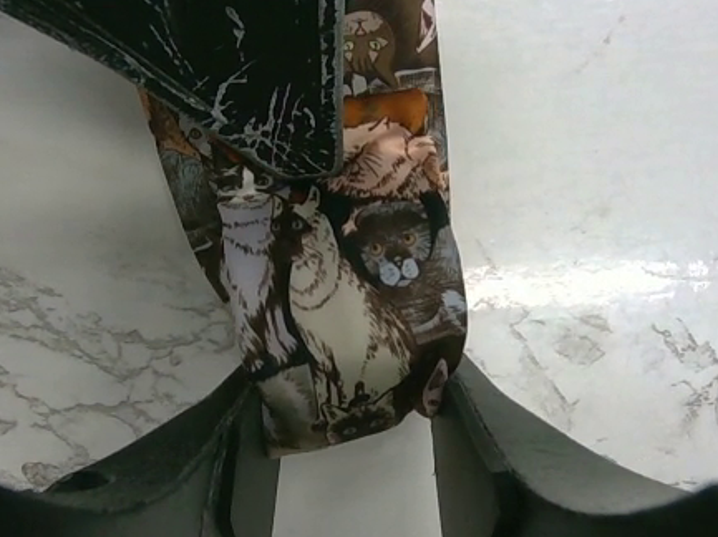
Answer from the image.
[request] The point at <93, 403> — depth?
A. 15.5 cm
B. 3.3 cm
C. 5.5 cm
D. 9.3 cm
[reply] A. 15.5 cm
[request] Does the point at <17, 264> or the point at <266, 164> sit farther from the camera?
A. the point at <266, 164>
B. the point at <17, 264>
[reply] B. the point at <17, 264>
[request] Judging by depth only, is the point at <616, 302> nearer to the viewer than the point at <418, 151>?
A. Yes
B. No
[reply] B. No
[request] How far off is the point at <713, 289> from whoever took this picture?
A. 9.5 cm
B. 15.1 cm
[reply] B. 15.1 cm
[request] If I drew a straight line from the point at <713, 289> to the point at <616, 302>, how long would it be?
A. 6.5 cm
B. 10.9 cm
C. 3.9 cm
D. 2.3 cm
[reply] D. 2.3 cm
[request] What distance separates the point at <645, 383> from the camera?
A. 31.2 cm
B. 15.6 cm
C. 62.3 cm
[reply] B. 15.6 cm
